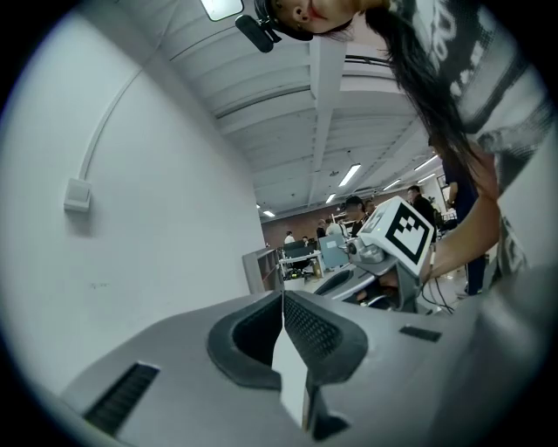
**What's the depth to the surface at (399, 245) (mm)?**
Somewhere near 107 mm.

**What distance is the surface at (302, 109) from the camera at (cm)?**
I'd say 118.8 cm.

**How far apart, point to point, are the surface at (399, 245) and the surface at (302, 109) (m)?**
roughly 1.692 m

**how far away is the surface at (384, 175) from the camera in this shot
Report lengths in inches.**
146.8 in, roughly.

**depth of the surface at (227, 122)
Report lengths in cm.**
Depth: 128.2 cm.

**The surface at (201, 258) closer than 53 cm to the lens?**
Nope

